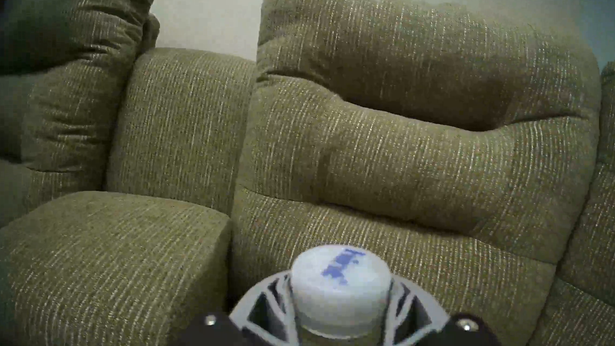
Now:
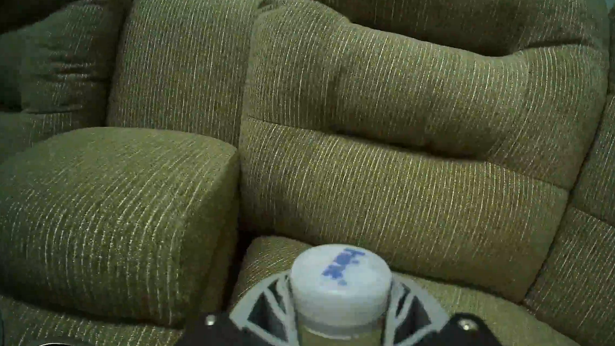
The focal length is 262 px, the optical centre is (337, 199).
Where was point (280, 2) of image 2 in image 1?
[275, 80]
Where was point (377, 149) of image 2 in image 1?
[365, 223]
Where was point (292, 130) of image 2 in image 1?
[283, 202]
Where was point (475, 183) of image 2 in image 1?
[461, 260]
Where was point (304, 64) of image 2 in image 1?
[296, 142]
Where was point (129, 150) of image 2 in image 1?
[122, 228]
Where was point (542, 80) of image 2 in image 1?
[527, 159]
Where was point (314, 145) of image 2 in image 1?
[304, 217]
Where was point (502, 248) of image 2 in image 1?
[489, 324]
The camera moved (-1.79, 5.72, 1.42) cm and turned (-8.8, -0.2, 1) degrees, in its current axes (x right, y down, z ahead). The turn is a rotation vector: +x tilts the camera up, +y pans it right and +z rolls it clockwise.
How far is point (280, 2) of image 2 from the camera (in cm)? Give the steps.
In image 1: (275, 80)
Lens distortion: too large to triangulate
Depth by eye ≈ 42.9 cm
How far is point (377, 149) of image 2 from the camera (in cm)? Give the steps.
In image 1: (365, 223)
Lens distortion: small
With the camera's turn undone = (365, 223) rotated by (8.8, 0.2, -1) degrees = (366, 182)
Parallax in y = 182 - 149 = 33 px
Pixels from centre = 182 - 199 = -17 px
Depth = (focal length * move down - pixels from centre * move ahead) / parallax = (262 * 5.72 - (-17) * 1.42) / 33 = (1498.64 - (-24.14)) / 33 = 1522.78 / 33 = 46.1 cm
